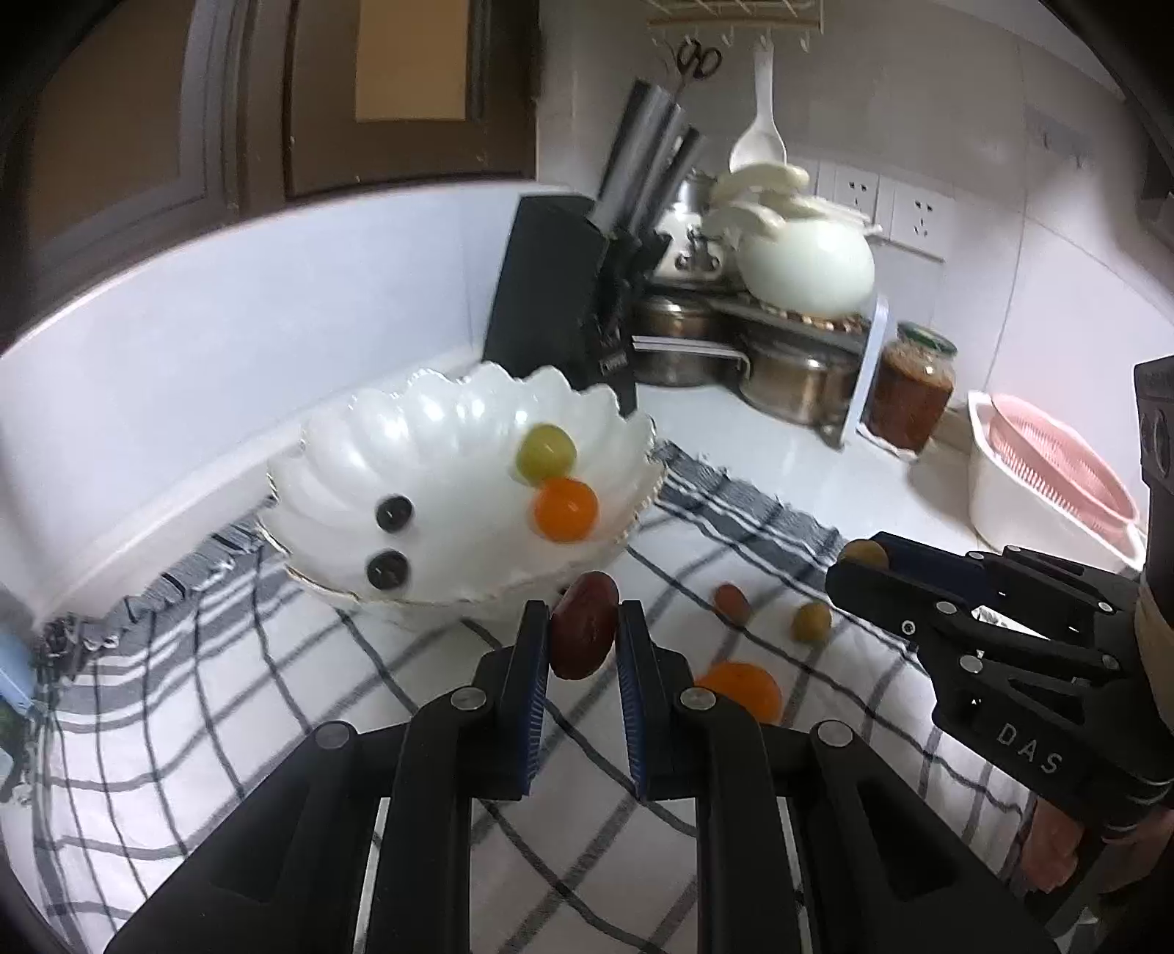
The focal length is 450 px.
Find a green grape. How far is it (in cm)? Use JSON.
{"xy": [548, 455], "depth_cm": 34.0}
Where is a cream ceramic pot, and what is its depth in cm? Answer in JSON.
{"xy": [805, 256], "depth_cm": 35.1}
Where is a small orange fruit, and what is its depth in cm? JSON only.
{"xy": [748, 684], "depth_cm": 19.7}
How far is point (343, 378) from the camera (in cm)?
38.9
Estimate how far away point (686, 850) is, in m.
0.16
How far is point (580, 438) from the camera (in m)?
0.38
